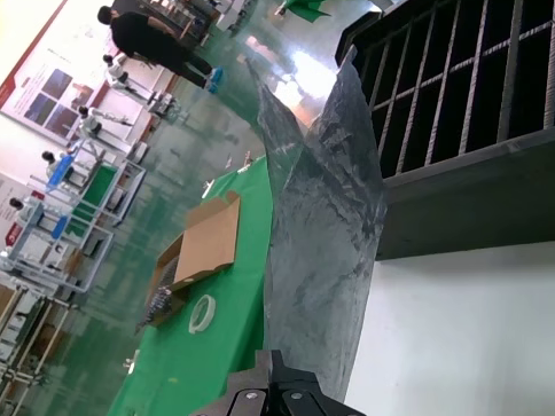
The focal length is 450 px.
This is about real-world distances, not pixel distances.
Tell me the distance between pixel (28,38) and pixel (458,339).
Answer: My estimate is 829.1 cm.
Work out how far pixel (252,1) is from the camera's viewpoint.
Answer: About 643.8 cm.
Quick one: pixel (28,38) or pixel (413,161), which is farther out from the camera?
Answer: Pixel (28,38) lies farther out.
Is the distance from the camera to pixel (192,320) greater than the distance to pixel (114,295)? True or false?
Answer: false
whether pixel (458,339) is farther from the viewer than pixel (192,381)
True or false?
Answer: false
